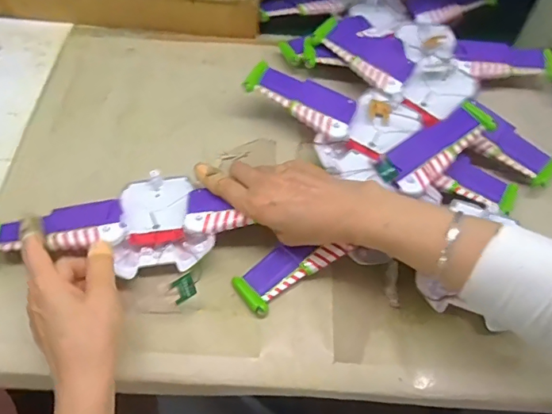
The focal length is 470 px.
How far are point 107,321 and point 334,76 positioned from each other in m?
0.374

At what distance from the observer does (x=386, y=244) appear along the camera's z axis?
0.363m

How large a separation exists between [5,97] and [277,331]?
414mm

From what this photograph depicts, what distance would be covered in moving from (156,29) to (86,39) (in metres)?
0.087

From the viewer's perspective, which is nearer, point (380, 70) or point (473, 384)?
point (473, 384)

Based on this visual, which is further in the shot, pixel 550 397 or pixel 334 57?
pixel 334 57

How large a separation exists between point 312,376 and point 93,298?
183mm

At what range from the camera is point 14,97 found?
0.541 metres

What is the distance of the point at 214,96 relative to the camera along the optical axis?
55.3cm

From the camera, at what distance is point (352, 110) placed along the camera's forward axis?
0.502m

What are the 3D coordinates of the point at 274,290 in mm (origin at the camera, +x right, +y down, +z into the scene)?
(-2, 74, 415)

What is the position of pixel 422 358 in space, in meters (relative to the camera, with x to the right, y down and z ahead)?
(0.123, 0.127, 0.395)

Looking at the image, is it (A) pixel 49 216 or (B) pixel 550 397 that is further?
(A) pixel 49 216

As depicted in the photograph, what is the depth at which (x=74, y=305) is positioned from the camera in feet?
1.120

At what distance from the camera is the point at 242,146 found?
51.1cm

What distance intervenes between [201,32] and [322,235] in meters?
0.360

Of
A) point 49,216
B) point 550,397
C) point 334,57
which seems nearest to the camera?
point 550,397

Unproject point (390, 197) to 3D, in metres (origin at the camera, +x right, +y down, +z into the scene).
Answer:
(0.090, -0.008, 0.371)

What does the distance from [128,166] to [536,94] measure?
0.483 metres

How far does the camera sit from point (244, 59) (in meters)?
0.584

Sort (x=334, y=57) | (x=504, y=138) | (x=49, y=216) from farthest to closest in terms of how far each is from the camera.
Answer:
(x=334, y=57), (x=504, y=138), (x=49, y=216)

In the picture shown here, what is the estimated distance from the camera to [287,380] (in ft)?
1.249

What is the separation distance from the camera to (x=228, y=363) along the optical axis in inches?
15.26
